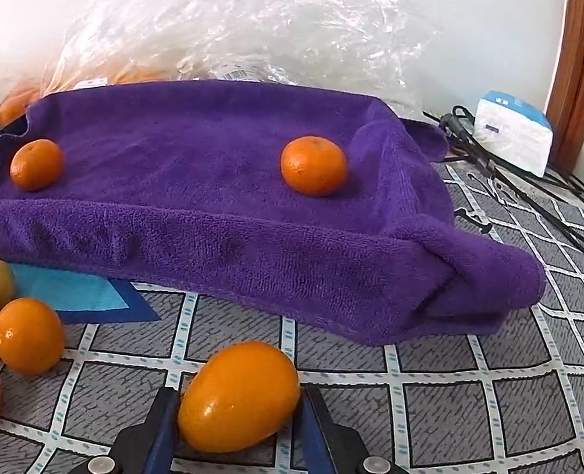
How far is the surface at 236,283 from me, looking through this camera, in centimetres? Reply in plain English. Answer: From the viewpoint of this photo, the surface at 236,283 is 14.5 centimeters away.
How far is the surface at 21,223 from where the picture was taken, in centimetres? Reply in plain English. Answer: From the viewpoint of this photo, the surface at 21,223 is 14.4 centimeters away.
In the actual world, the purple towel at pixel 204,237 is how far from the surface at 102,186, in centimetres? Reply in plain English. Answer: The actual distance between the purple towel at pixel 204,237 and the surface at 102,186 is close to 12.1 centimeters.
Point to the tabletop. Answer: 437,434
